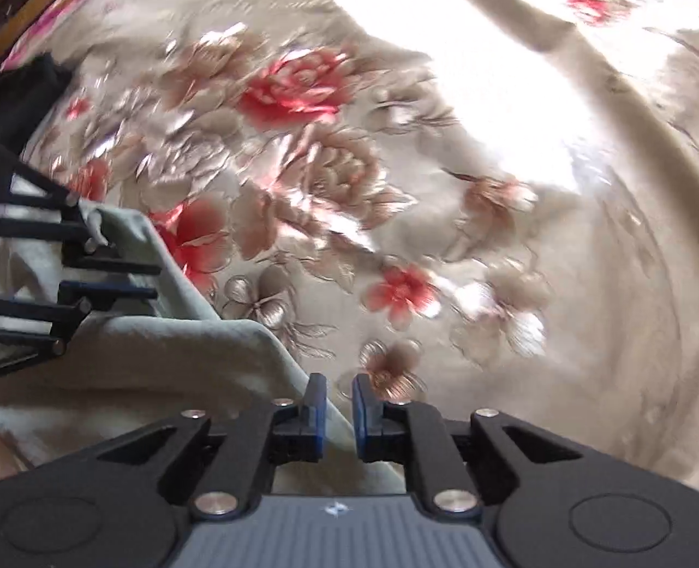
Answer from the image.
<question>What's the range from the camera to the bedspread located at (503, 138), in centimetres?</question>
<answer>22.4 centimetres.</answer>
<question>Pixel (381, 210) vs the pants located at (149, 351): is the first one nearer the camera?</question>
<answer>No.</answer>
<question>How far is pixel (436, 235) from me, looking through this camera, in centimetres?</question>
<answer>21.3 centimetres.</answer>
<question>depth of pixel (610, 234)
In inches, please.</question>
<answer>7.5 inches.</answer>
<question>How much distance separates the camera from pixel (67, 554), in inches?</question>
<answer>1.3 inches.</answer>
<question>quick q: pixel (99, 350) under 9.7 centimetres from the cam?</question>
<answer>No.</answer>
